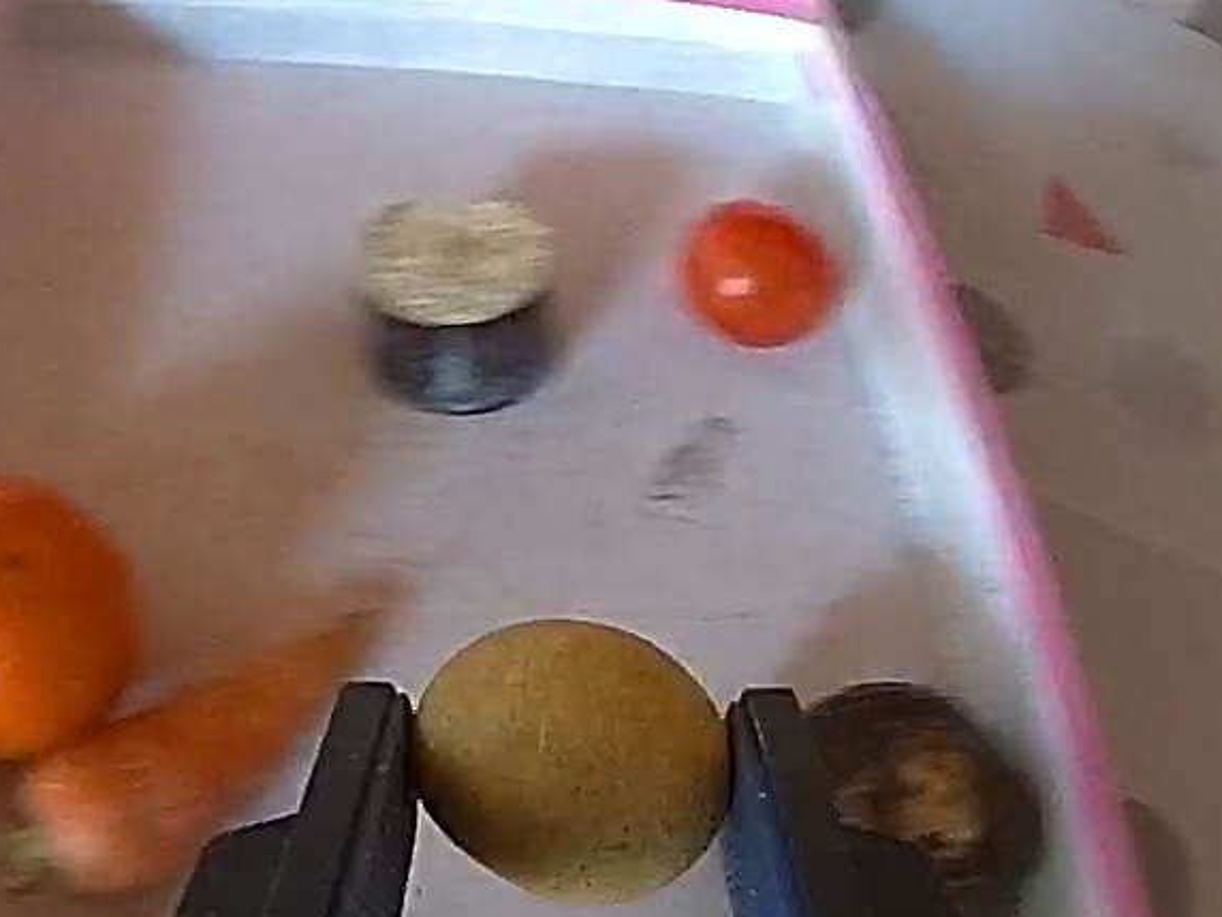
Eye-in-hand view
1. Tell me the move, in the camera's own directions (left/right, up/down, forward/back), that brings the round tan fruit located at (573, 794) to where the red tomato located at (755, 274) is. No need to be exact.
1 in right / 2 in up / 5 in forward
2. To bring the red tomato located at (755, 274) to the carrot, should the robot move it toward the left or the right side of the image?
left
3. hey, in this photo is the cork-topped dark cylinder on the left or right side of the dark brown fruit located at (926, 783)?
left
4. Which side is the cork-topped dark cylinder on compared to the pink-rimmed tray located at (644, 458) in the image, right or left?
left
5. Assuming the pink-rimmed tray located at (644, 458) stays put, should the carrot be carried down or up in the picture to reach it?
up
